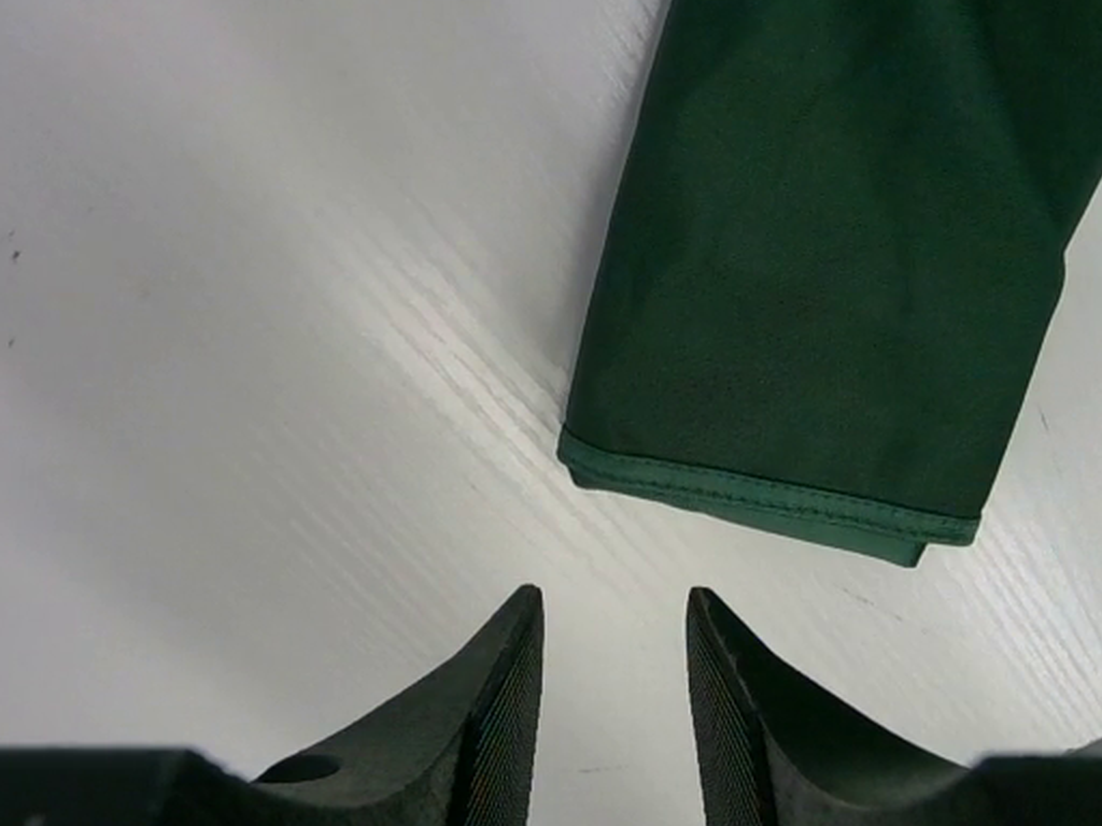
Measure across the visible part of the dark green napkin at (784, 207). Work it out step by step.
Physical size ≈ 9.2 cm
Edge pixels: (627, 168), (1061, 277)
Apparent size = √((1061 - 627)² + (277 - 168)²) = 447 px
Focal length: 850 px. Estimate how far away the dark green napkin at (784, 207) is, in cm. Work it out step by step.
Distance from the camera = focal length × physical size / apparent size = 850 × 9.2 / 447 = 17.5 cm
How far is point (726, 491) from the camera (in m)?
0.193
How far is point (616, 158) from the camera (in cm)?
17.4
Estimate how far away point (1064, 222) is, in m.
0.170
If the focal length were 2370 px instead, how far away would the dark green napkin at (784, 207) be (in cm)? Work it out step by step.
Distance from the camera = focal length × physical size / apparent size = 2370 × 9.2 / 447 = 48.8 cm
